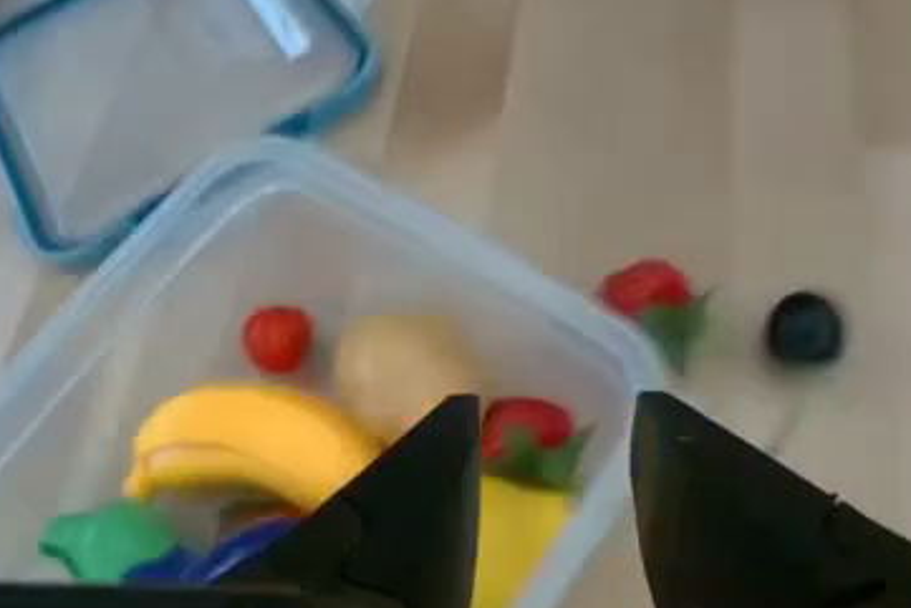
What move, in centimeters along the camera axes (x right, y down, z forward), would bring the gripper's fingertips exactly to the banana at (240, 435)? (-8.3, 2.6, 15.0)
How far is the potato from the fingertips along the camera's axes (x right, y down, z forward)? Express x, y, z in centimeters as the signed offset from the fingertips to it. (-3.1, 0.2, 14.7)
